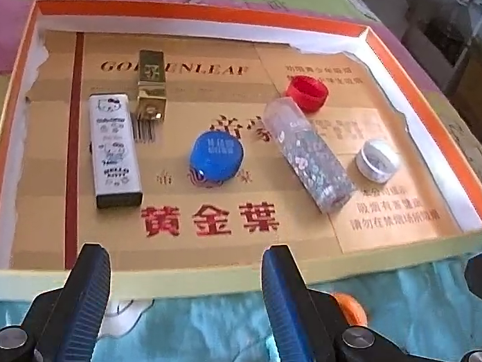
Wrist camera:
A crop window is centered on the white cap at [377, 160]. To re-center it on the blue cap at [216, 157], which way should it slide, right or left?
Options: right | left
left
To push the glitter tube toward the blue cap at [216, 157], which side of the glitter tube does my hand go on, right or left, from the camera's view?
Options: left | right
right
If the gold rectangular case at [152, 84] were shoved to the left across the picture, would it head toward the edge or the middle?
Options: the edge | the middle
the edge
